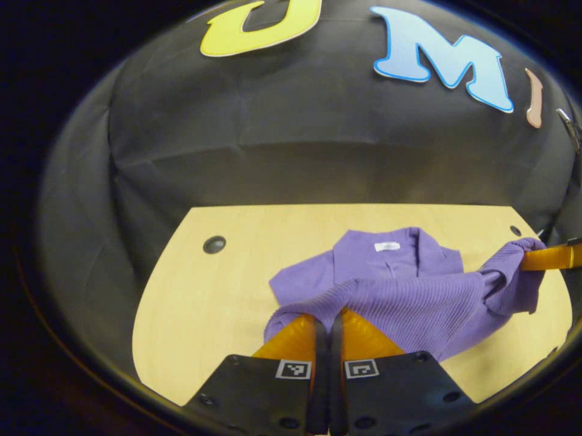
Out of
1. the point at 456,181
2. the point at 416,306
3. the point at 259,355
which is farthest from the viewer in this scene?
the point at 456,181

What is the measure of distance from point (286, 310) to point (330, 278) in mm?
207

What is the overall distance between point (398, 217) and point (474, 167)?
0.956 feet

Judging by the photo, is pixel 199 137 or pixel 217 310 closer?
pixel 217 310

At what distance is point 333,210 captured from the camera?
0.495 meters

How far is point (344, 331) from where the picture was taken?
3.65 inches

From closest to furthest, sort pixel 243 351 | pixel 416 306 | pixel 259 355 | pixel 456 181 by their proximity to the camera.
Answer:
pixel 259 355 → pixel 416 306 → pixel 243 351 → pixel 456 181

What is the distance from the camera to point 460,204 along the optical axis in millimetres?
445

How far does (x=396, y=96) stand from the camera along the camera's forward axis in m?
0.281

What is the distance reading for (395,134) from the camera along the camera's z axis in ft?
1.135

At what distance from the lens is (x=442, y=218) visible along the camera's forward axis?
418 millimetres

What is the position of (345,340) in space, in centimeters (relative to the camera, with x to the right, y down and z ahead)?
(2.6, 7.5, 8.3)

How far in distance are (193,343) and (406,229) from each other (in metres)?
0.500

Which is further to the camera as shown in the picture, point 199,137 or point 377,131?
point 199,137

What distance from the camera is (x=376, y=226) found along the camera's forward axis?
1.407 feet

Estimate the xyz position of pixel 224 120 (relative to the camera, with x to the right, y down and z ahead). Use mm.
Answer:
(-176, -270, 407)

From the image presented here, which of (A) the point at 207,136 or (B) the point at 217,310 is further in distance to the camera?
(A) the point at 207,136

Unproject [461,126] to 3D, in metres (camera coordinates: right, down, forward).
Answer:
(0.386, -0.261, 0.274)

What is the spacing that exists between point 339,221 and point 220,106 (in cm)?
44.9

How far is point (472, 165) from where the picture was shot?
1.089 ft

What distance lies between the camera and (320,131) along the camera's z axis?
1.279 feet

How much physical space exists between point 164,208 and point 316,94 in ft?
2.207
